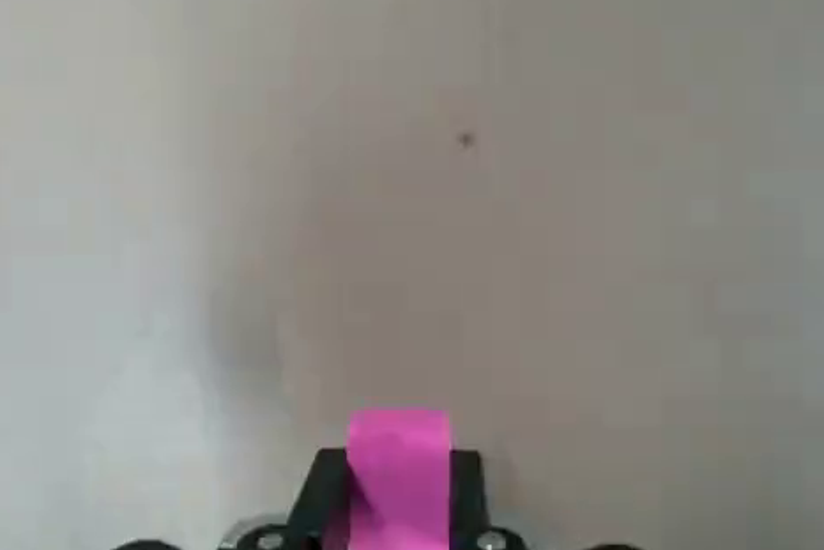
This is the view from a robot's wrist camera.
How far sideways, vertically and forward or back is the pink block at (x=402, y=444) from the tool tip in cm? right 0.1, then up 1.3, then back 0.7
